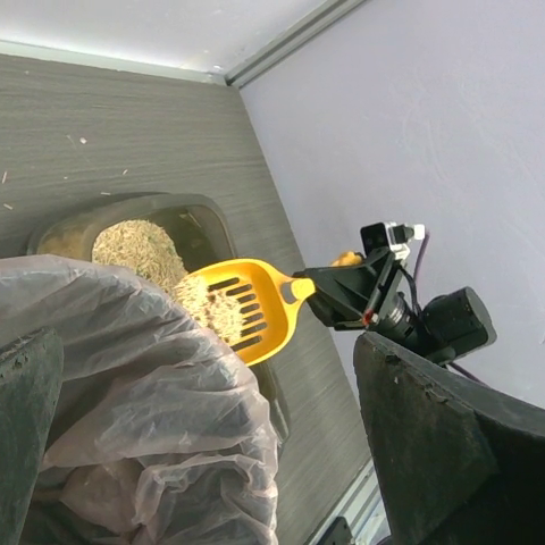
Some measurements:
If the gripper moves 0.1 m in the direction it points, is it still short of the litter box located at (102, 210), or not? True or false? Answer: true
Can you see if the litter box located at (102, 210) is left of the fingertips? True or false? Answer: true
